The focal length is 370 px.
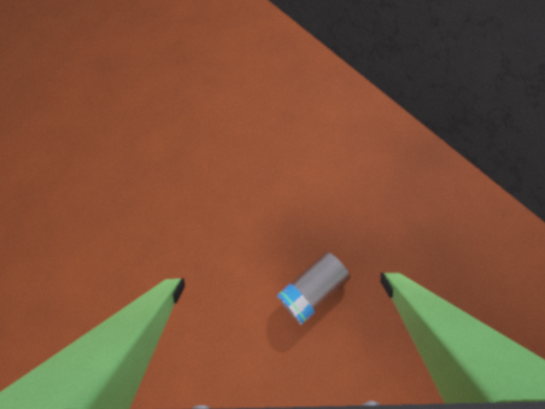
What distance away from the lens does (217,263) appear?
0.376m

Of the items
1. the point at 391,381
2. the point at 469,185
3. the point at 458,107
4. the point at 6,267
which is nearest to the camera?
the point at 391,381

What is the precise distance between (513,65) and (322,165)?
0.436 meters

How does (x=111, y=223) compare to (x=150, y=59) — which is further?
(x=150, y=59)

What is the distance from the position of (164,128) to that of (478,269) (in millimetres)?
392

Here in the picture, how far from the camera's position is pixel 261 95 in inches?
18.98

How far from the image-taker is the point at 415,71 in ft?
2.662

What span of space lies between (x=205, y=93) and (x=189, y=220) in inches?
7.58

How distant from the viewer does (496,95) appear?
2.189 feet

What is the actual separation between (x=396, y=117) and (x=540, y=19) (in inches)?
12.22

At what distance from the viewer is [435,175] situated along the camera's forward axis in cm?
39.1

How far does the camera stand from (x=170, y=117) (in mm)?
485

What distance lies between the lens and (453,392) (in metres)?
0.096

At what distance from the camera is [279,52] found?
0.519 m

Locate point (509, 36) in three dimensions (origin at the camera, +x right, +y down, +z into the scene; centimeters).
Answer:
(38.1, -27.0, 58.4)

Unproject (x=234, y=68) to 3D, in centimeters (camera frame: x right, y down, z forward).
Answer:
(-5.4, -19.2, 51.5)

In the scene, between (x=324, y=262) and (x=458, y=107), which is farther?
(x=458, y=107)
